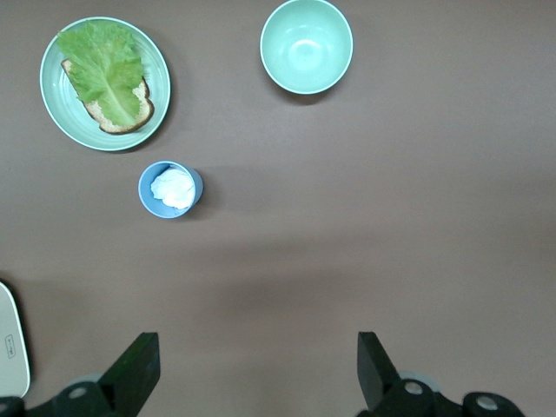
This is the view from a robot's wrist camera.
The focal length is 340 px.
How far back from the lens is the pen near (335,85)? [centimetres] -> I don't see a pen.
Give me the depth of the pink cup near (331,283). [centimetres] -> There isn't a pink cup in this view.
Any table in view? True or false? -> true
